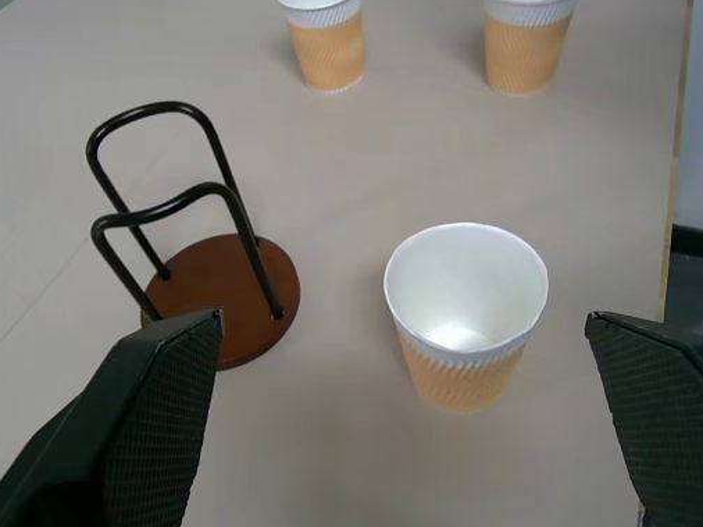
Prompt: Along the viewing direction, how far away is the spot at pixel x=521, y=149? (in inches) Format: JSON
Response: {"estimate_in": 16.4}

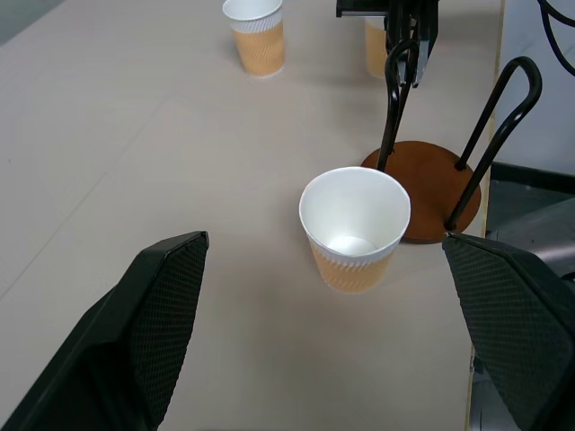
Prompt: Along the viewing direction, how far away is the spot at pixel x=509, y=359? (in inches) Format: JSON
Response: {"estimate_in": 2.9}

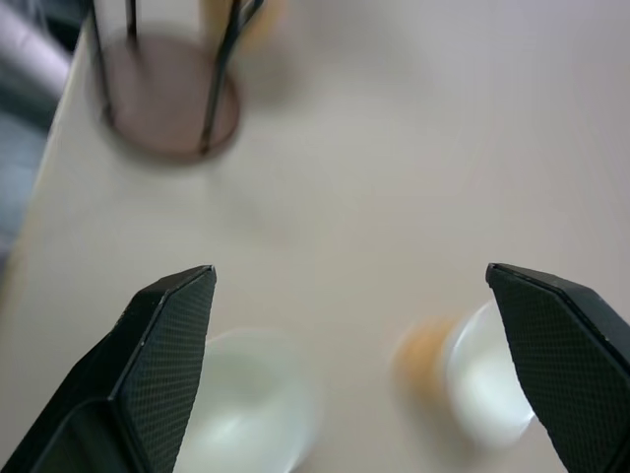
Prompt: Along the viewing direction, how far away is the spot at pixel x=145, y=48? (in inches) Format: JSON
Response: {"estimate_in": 11.3}

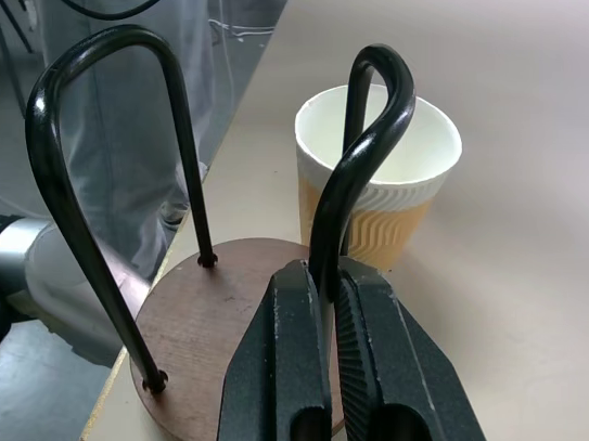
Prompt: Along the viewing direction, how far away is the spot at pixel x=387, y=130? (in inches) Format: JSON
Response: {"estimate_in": 3.2}

